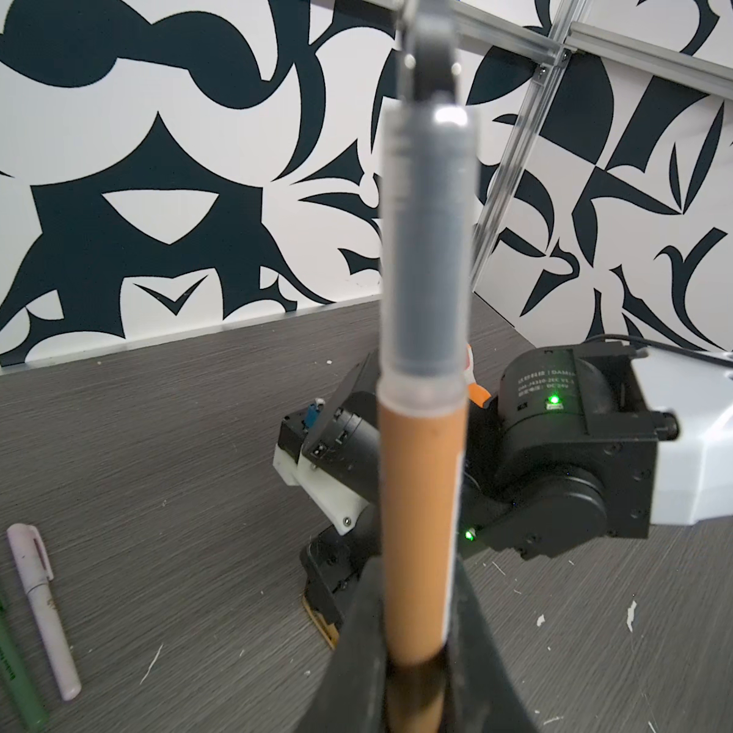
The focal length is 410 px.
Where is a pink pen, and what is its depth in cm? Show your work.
Pixel: (27, 545)
Opposite edges: (19, 523), (76, 695)
Apparent size = sqrt((76 - 19)^2 + (695 - 523)^2) = 181 px
Actual size: about 13.4 cm
Distance = focal length * actual size / apparent size = 410 * 13.4 / 181 = 30.4 cm
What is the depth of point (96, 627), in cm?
30.7
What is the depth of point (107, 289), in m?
0.49
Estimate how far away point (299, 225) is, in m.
0.61
